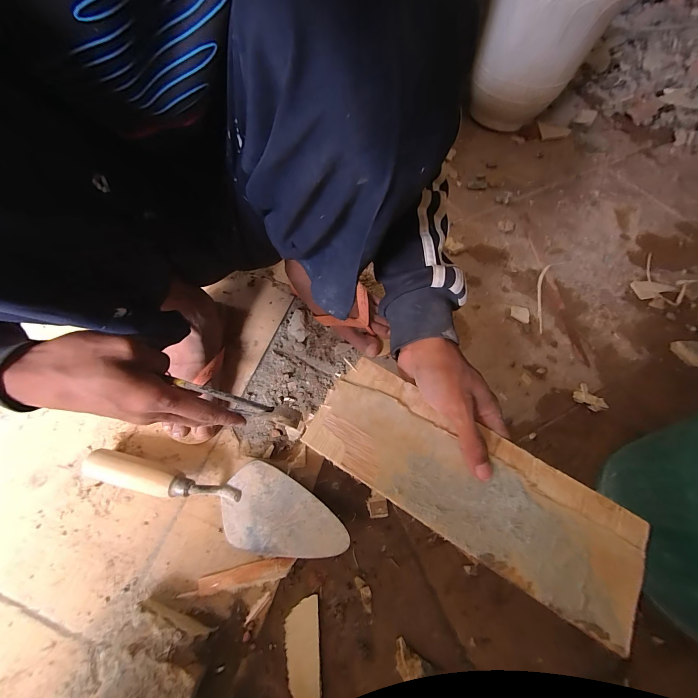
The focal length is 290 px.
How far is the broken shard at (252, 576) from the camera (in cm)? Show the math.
Endpoints: (197, 588), (293, 564)
Actual span ~ 11.1 cm
Apparent span = sqrt((293 - 197)**2 + (588 - 564)**2) = 99 px
Distance = focal length * actual span / apparent span = 290 * 11.1 / 99 = 32.5 cm
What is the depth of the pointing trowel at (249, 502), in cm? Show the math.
Endpoints: (103, 449), (333, 556)
Actual span ~ 29.8 cm
Apparent span = sqrt((333 - 103)**2 + (556 - 449)**2) = 254 px
Distance = focal length * actual span / apparent span = 290 * 29.8 / 254 = 34.0 cm
